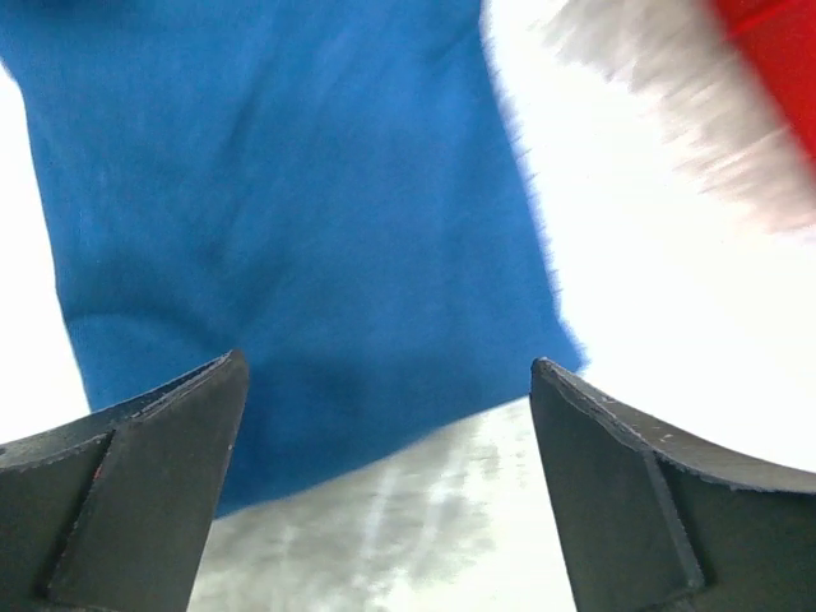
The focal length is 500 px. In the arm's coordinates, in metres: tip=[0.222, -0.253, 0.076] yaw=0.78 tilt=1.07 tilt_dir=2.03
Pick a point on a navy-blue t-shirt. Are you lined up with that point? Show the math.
Navy-blue t-shirt: at (278, 179)
Going straight down, the gripper lands at: (322, 366)
Error right in the picture ≈ -0.020 m
Error up in the picture ≈ 0.072 m
Picture right, in the arm's axes = (cos(yaw), sin(yaw)) = (cos(0.78), sin(0.78)) = (0.711, 0.703)
Picture up, in the arm's axes = (-sin(yaw), cos(yaw)) = (-0.703, 0.711)
Move = error right · picture right + error up · picture up = -0.020 · (0.711, 0.703) + 0.072 · (-0.703, 0.711) = (-0.065, 0.037) m
New position = tip + move = (0.222, -0.253) + (-0.065, 0.037) = (0.157, -0.216) m
Length of the move = √((-0.065)² + 0.037²) = 0.075 m
Lined up (within 0.02 m)? 0.075 ≥ 0.02, so no
